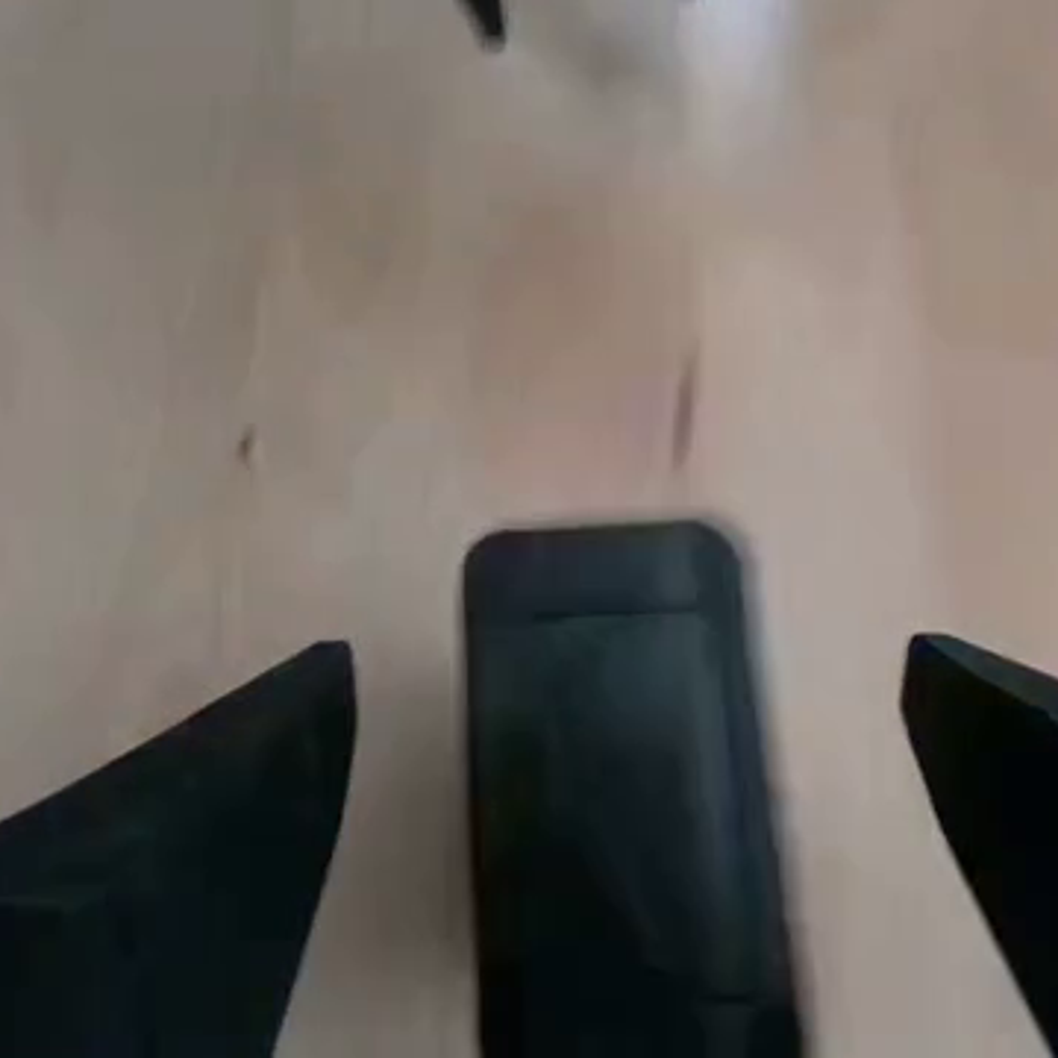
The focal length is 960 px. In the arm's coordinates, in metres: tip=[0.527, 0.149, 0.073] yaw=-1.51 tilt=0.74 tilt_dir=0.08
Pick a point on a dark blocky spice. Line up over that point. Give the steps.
Dark blocky spice: at (615, 747)
Where the gripper would land: (622, 693)
Error right in the picture ≈ -0.003 m
Error up in the picture ≈ -0.010 m
Picture right, in the arm's axes = (cos(yaw), sin(yaw)) = (cos(-1.51), sin(-1.51)) = (0.061, -0.998)
Picture up, in the arm's axes = (-sin(yaw), cos(yaw)) = (0.998, 0.061)
Move = error right * picture right + error up * picture up = -0.003 * (0.061, -0.998) + (-0.010) * (0.998, 0.061) = (-0.010, 0.002) m
Target = tip + move = (0.527, 0.149) + (-0.010, 0.002) = (0.517, 0.151) m
Distance to move = sqrt((-0.010)^2 + 0.002^2) = 0.010 m
Lined up to begin with (within 0.02 m)? 0.010 < 0.02, so yes
